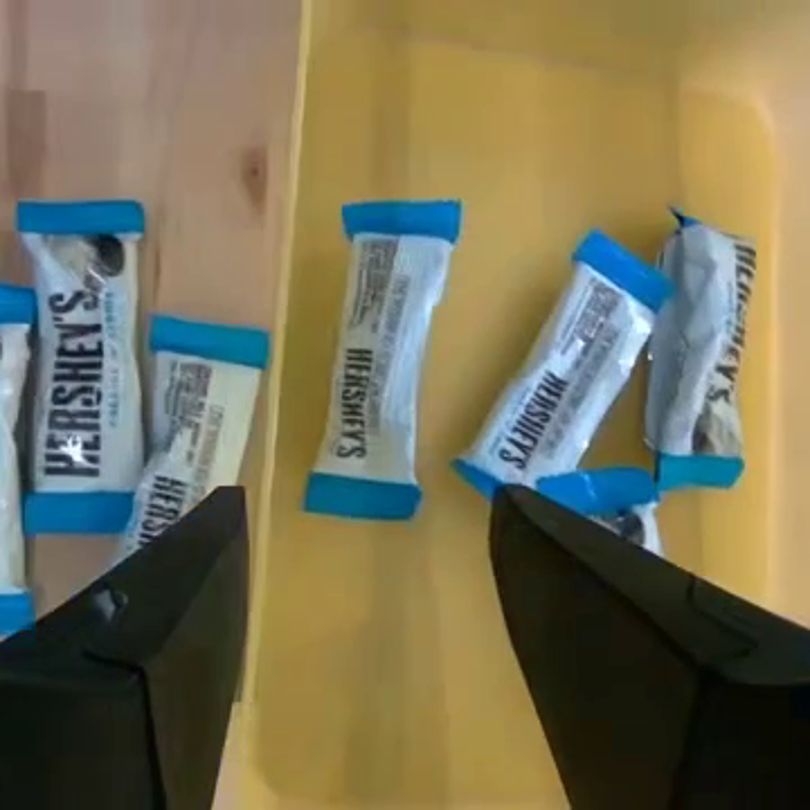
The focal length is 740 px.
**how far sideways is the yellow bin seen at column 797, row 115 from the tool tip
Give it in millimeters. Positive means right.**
150

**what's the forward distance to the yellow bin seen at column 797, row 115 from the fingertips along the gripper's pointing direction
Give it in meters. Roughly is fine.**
0.17

